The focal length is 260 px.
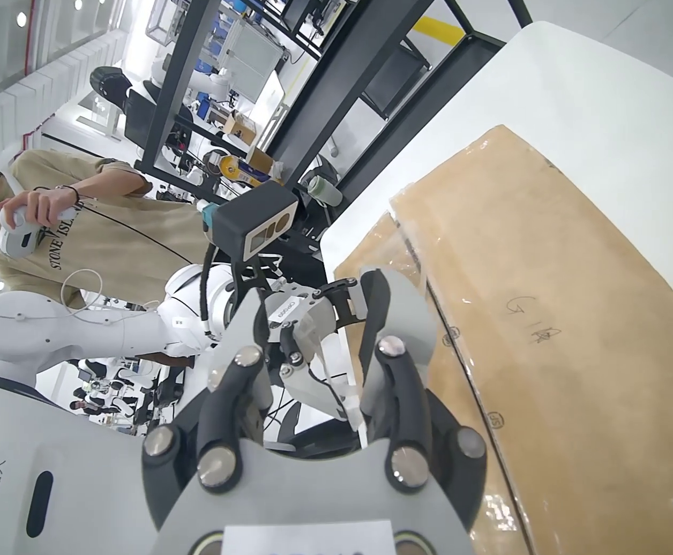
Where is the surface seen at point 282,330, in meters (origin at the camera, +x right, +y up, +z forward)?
(-0.043, -0.043, 0.201)

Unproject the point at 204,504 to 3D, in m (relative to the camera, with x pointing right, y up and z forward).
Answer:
(-0.027, -0.047, 0.050)

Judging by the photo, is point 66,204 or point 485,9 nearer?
point 66,204

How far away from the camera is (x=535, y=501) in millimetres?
131

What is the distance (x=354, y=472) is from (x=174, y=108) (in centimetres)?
76.5

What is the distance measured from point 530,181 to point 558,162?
206 mm

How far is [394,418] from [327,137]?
64.4 cm

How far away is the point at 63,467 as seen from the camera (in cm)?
26.3

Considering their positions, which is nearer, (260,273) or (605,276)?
(605,276)

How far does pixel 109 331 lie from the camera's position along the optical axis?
398mm

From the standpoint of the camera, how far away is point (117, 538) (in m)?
0.257

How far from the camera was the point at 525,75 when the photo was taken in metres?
0.384

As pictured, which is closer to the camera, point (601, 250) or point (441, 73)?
point (601, 250)

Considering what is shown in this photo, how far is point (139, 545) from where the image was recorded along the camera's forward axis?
0.872ft

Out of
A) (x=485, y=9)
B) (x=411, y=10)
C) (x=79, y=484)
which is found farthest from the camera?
(x=485, y=9)

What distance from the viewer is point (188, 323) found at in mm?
279

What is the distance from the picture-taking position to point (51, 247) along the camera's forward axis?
1.817ft

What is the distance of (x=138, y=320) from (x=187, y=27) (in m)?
0.521

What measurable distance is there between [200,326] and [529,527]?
30.2 cm

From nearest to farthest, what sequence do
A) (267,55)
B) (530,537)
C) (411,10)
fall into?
(530,537) → (411,10) → (267,55)

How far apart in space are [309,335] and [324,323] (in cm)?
2.2

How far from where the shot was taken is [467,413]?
6.98 inches

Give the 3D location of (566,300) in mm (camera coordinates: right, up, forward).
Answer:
(143, -15, 159)
